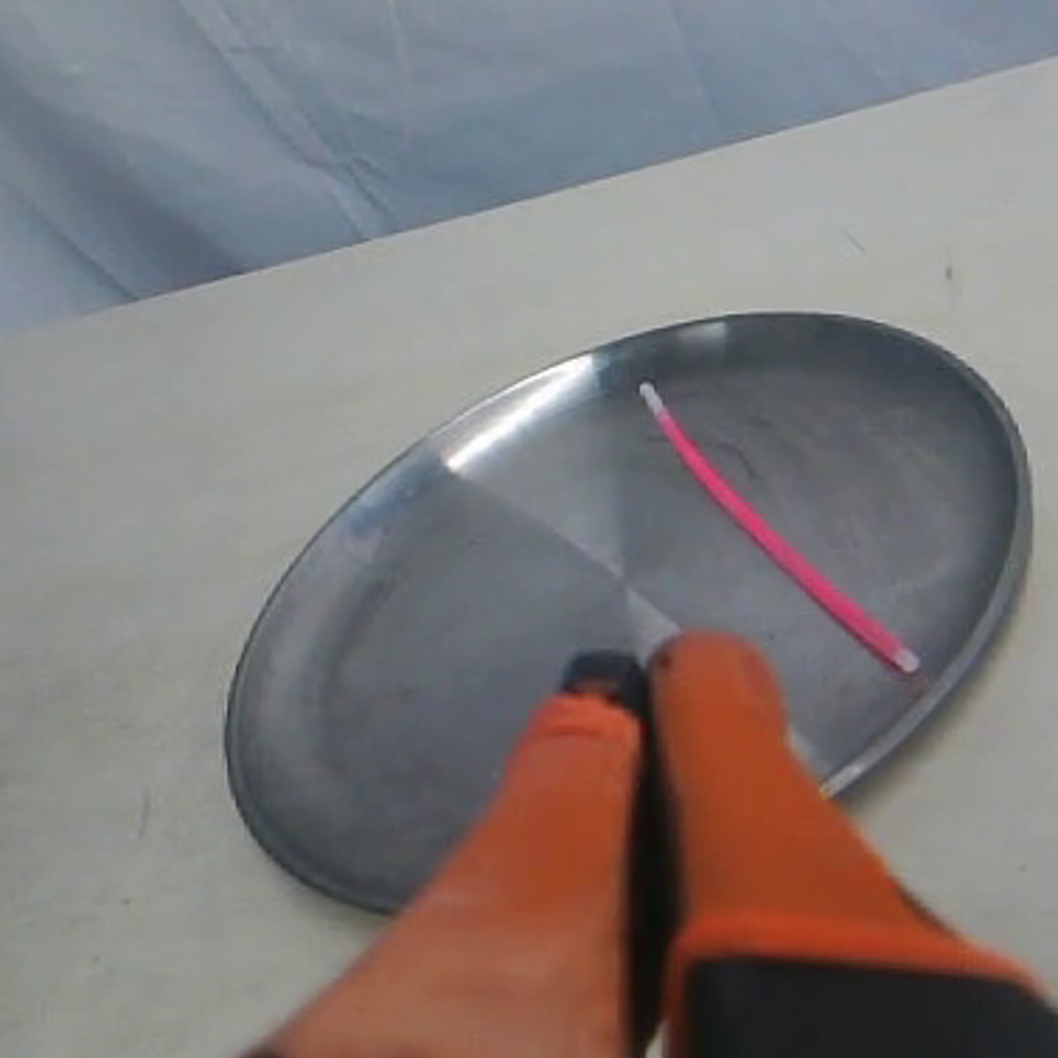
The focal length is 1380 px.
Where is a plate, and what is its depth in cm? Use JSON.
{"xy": [543, 531], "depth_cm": 46.9}
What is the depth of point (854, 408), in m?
0.454
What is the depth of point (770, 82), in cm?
77.8
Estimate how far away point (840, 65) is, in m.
0.763
